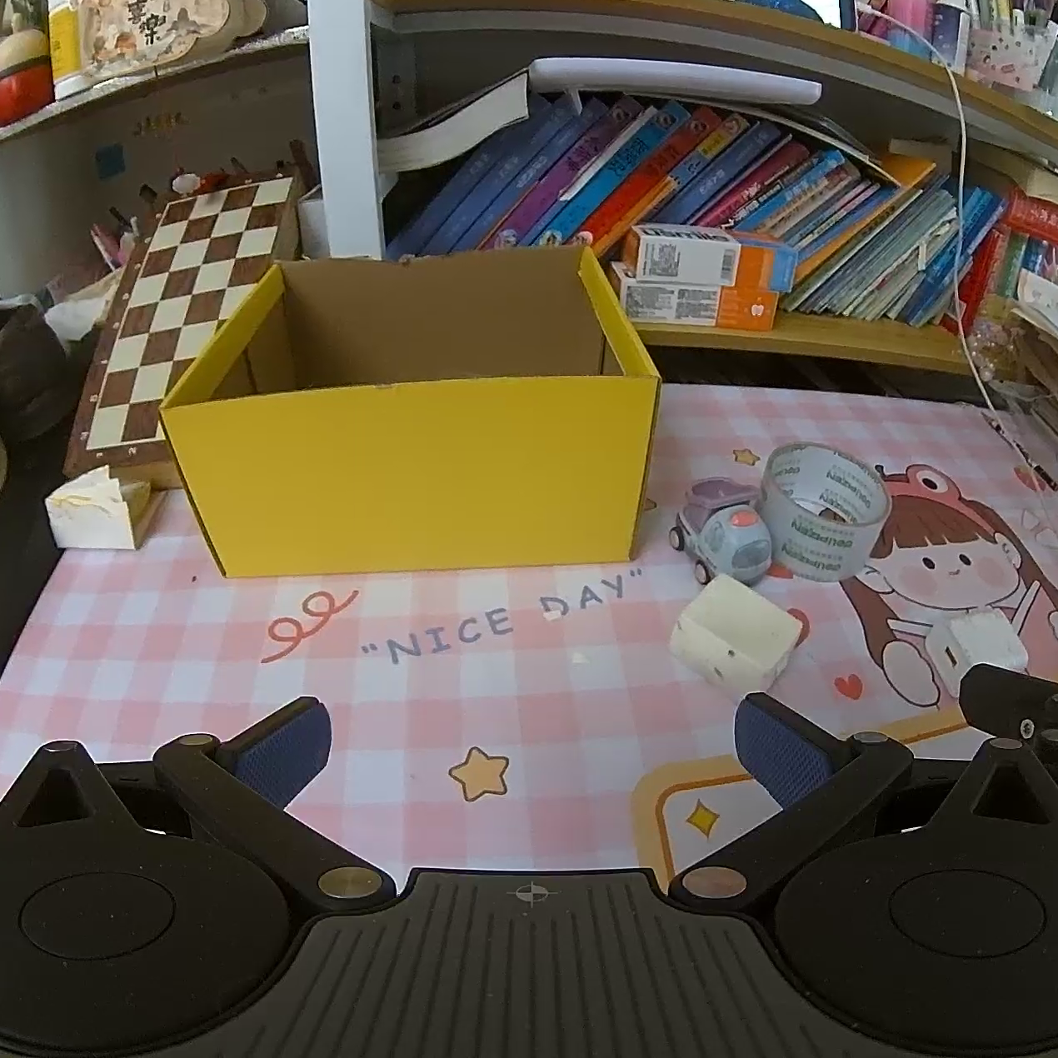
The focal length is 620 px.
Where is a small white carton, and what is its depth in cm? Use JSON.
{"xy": [92, 509], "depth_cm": 33.3}
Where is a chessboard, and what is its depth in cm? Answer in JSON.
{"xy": [190, 310], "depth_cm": 38.8}
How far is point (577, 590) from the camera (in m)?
0.335
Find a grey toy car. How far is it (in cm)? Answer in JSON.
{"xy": [723, 539], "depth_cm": 31.9}
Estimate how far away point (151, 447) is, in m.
0.355
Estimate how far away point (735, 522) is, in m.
0.318
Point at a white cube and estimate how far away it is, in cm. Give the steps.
Position in the image: (736, 631)
Edge pixels: (704, 679), (763, 597)
Size in the image = sqrt((763 - 704)^2 + (679 - 597)^2) = 101 px
Real size ≈ 5.0 cm
Depth = focal length * real size / size in the image = 620 * 5.0 / 101 = 30.7 cm
